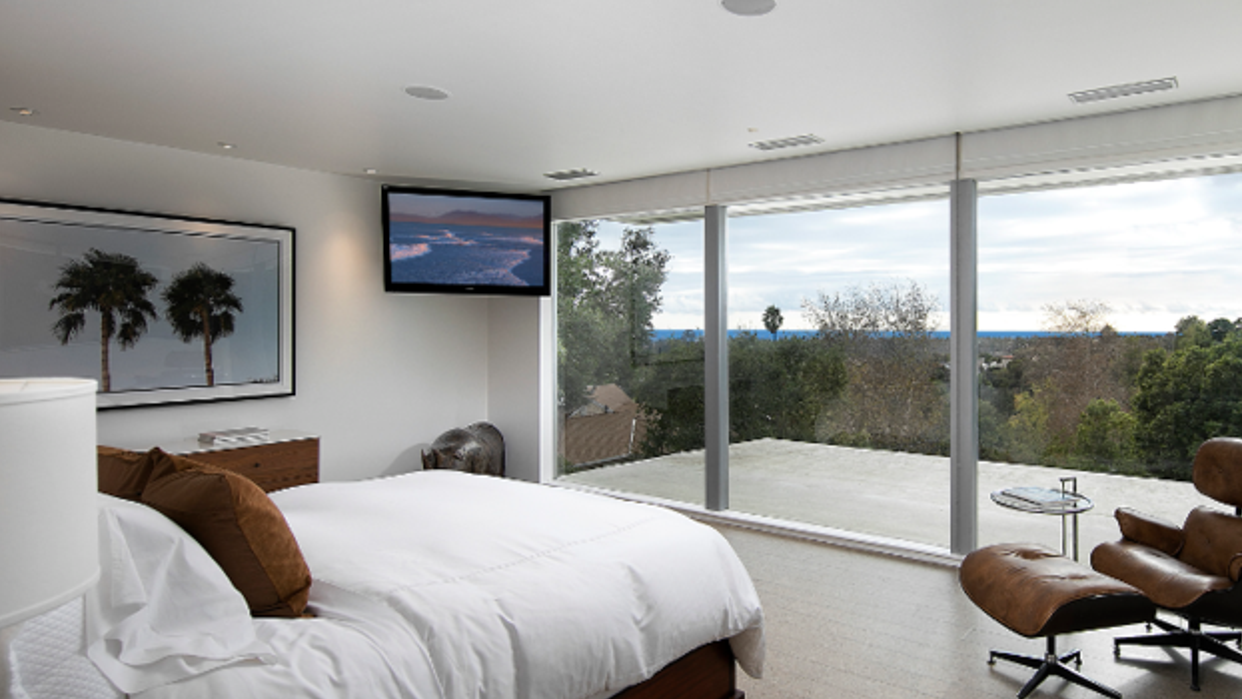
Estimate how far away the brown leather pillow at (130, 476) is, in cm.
233.2
